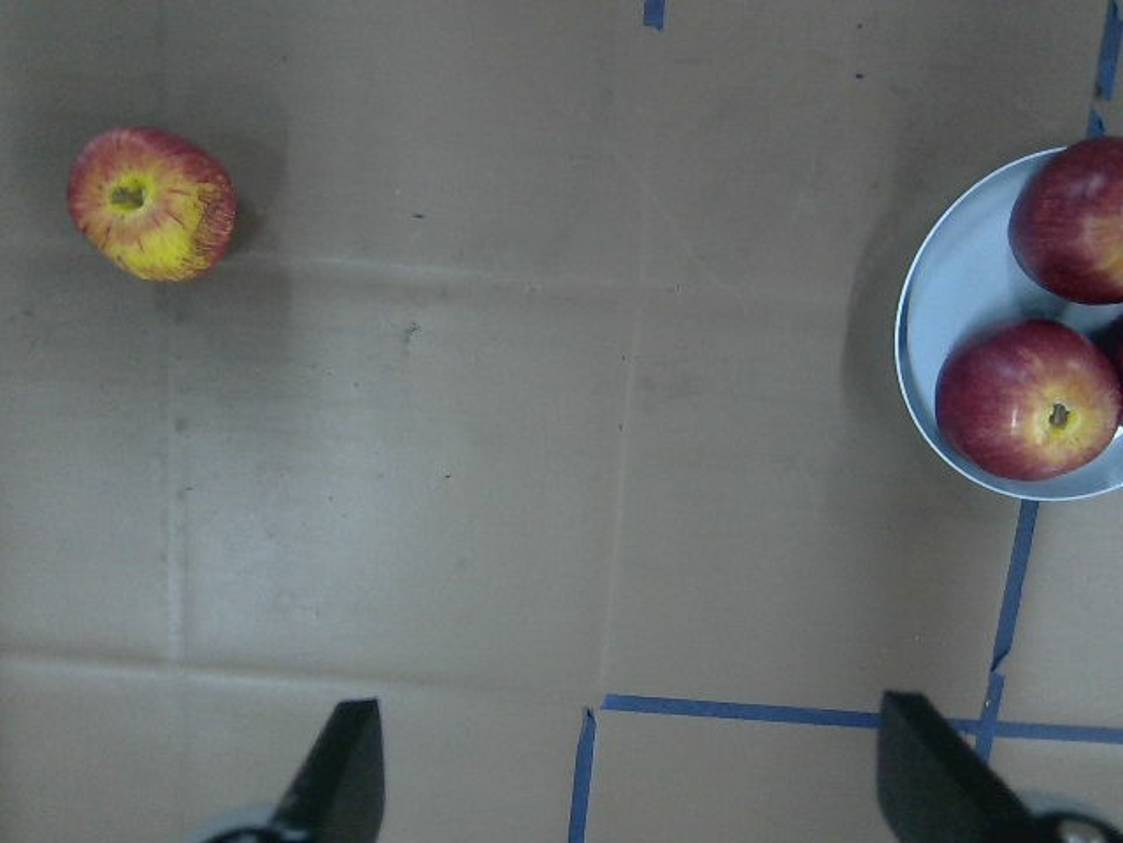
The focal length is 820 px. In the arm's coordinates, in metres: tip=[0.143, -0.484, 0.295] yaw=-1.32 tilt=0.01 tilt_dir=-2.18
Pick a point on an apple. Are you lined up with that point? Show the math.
Apple: at (153, 201)
Spot straight below the gripper: (588, 470)
Gap right in the image ~ -0.194 m
Gap up in the image ~ 0.140 m
Image right, in the arm's axes = (cos(yaw), sin(yaw)) = (cos(-1.32), sin(-1.32)) = (0.248, -0.969)
Image up, in the arm's axes = (-sin(yaw), cos(yaw)) = (0.969, 0.248)
Move = gap right * image right + gap up * image up = -0.194 * (0.248, -0.969) + 0.140 * (0.969, 0.248) = (0.088, 0.223) m
Goal = tip + move = (0.143, -0.484) + (0.088, 0.223) = (0.231, -0.261) m
Length of the move = sqrt(0.088**2 + 0.223**2) = 0.240 m
Lined up (within 0.02 m)? 0.240 >= 0.02, so no
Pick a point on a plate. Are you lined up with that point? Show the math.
Plate: at (965, 281)
Spot straight below the gripper: (588, 470)
Gap right in the image ~ 0.200 m
Gap up in the image ~ 0.097 m
Image right, in the arm's axes = (cos(yaw), sin(yaw)) = (cos(-1.32), sin(-1.32)) = (0.248, -0.969)
Image up, in the arm's axes = (-sin(yaw), cos(yaw)) = (0.969, 0.248)
Move = gap right * image right + gap up * image up = 0.200 * (0.248, -0.969) + 0.097 * (0.969, 0.248) = (0.144, -0.170) m
Goal = tip + move = (0.143, -0.484) + (0.144, -0.170) = (0.287, -0.654) m
Length of the move = sqrt(0.144**2 + (-0.170)**2) = 0.223 m
Lined up (within 0.02 m)? 0.223 >= 0.02, so no
